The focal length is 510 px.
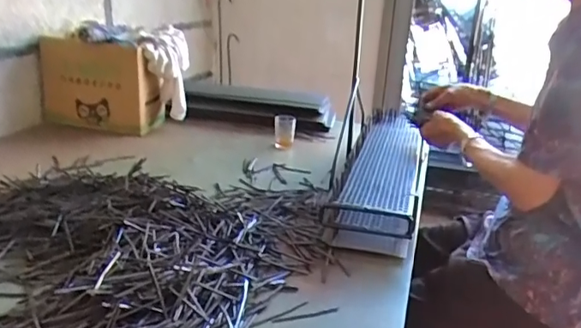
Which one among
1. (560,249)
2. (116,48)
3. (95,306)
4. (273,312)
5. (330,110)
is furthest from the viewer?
(330,110)

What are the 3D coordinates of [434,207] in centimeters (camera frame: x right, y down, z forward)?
(69.7, 21.0, 250.0)

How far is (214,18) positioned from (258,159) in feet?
4.56

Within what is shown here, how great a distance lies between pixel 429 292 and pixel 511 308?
0.13 metres

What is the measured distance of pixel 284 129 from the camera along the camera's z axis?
4.610ft

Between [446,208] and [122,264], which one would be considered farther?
[446,208]

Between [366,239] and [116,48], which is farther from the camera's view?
[116,48]

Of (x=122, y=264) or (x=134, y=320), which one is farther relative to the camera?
(x=122, y=264)

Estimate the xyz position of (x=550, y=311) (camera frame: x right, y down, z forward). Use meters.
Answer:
(0.419, 0.237, 0.829)

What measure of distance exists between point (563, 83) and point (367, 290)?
39.7 centimetres

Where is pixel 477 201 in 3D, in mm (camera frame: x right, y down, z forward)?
(883, 176, 2428)

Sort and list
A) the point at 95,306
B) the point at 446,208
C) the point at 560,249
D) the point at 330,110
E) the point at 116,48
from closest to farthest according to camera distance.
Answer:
the point at 95,306 → the point at 560,249 → the point at 116,48 → the point at 330,110 → the point at 446,208

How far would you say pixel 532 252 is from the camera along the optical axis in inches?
33.18

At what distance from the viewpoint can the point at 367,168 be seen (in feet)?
4.34

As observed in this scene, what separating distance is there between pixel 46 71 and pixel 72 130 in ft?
0.59

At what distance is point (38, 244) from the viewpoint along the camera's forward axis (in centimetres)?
81.2

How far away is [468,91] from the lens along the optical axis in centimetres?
123.3

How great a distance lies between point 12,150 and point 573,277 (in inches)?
50.33

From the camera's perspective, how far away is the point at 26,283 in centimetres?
73.9

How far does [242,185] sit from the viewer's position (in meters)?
1.13

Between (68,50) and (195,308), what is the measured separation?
3.352 feet

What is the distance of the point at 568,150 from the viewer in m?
0.74

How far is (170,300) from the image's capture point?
26.31 inches
